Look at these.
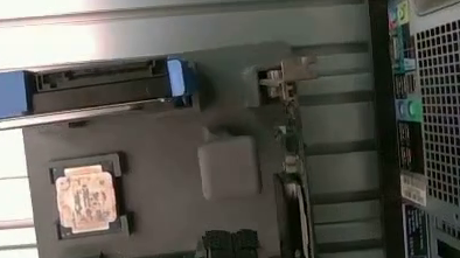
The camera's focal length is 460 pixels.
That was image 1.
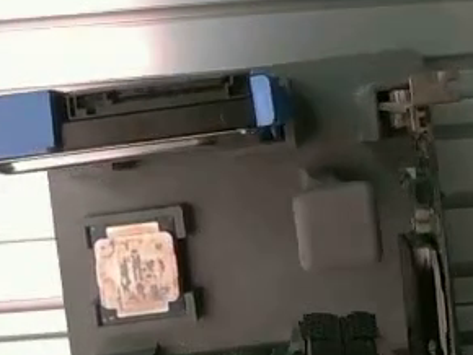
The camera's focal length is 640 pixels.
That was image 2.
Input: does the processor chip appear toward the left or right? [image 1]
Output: left
